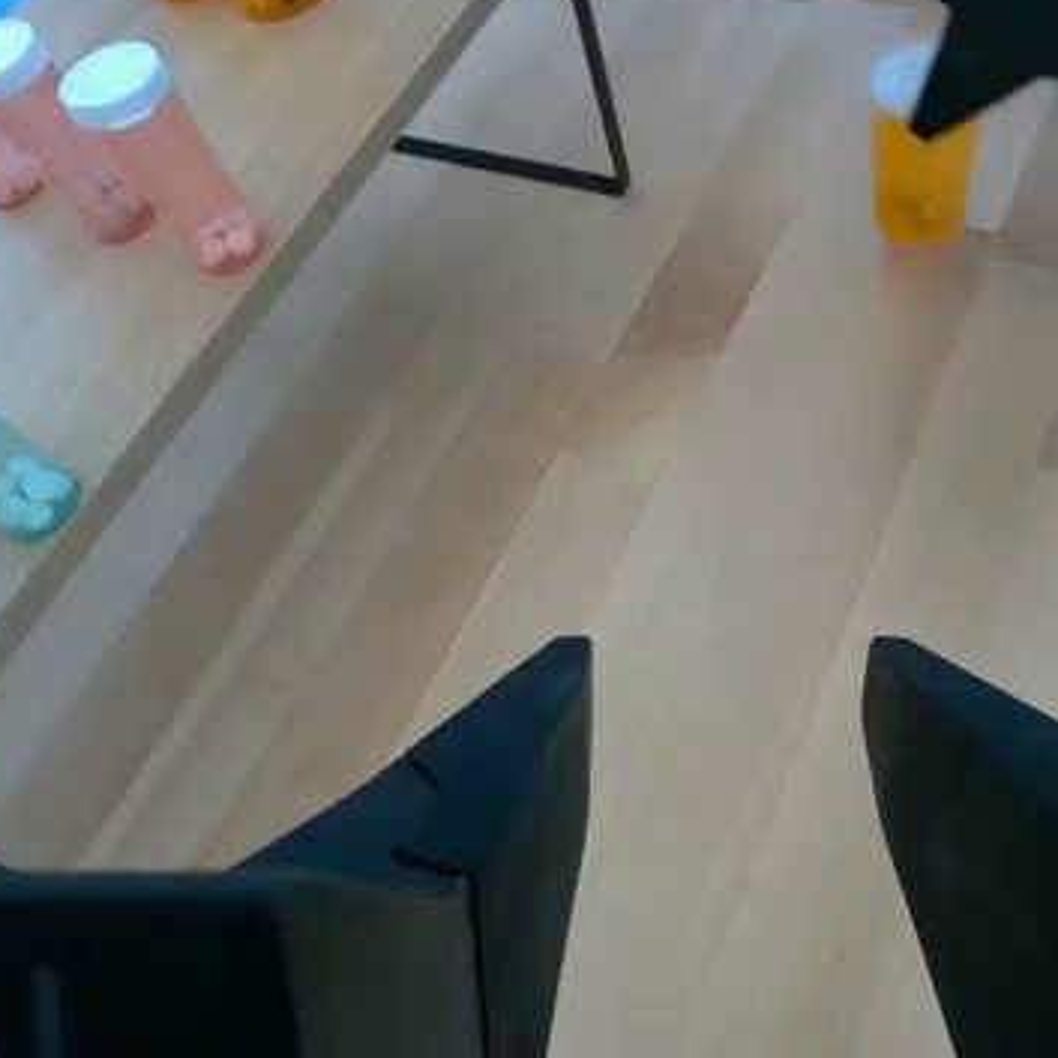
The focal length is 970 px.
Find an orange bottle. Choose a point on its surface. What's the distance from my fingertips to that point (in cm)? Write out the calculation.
Where the fingertips would meet: pixel (728, 696), depth ≈ 11.0 cm
Orange bottle: pixel (924, 169), depth ≈ 39.9 cm
Ahead = object depth - fingertip depth = 39.9 - 11.0 = 28.9 cm
Right of the fingertips ≈ 10.8 cm
Down from the fingertips ≈ -16.7 cm
Straight-line distance = √(ahead² + right² + down²) = √(28.9² + 10.8² + (-16.7)²) = 35.1 cm
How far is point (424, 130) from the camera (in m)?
0.54
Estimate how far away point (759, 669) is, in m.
0.36
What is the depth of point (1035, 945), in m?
0.07
